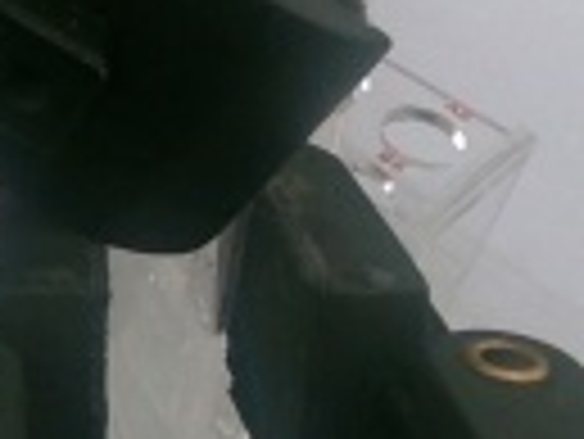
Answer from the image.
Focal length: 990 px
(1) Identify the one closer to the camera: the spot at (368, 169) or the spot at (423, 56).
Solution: That would be the spot at (368, 169).
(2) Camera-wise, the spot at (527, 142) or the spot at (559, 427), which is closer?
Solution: Looks like the spot at (559, 427).
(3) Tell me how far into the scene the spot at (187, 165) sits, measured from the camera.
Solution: Maybe 0.087 meters.
